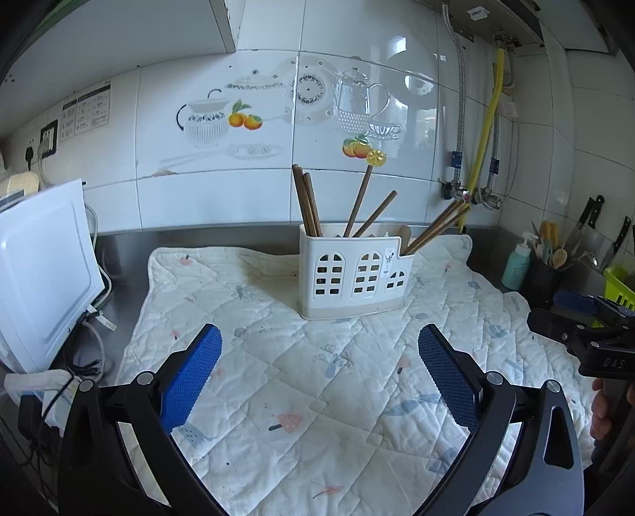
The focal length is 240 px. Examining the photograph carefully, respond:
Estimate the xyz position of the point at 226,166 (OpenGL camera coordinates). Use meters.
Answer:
(-0.179, 0.173, -0.421)

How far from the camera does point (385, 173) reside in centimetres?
49.8

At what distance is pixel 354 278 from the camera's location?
37.3 cm

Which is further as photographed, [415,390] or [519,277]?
[519,277]

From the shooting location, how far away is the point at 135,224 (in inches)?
16.30

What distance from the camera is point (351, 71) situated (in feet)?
1.271

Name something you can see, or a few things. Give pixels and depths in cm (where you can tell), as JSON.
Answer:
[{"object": "white appliance", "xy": [41, 274]}, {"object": "quilted mat", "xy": [317, 381], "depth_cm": 27.6}, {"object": "white plastic utensil holder", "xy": [351, 274], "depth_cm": 36.9}]

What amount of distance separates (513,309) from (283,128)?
1.988 ft

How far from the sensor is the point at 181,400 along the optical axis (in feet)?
0.217

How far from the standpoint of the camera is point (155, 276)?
1.382ft

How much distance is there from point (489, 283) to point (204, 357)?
648mm

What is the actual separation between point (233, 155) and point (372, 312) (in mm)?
384

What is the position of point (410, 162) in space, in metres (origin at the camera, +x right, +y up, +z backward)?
(0.205, 0.212, -0.499)

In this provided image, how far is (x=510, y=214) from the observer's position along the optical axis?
58.8 cm

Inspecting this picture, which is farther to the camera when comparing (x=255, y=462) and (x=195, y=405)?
(x=195, y=405)

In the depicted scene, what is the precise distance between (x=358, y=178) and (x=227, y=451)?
0.508 metres

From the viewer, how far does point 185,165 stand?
0.399 metres
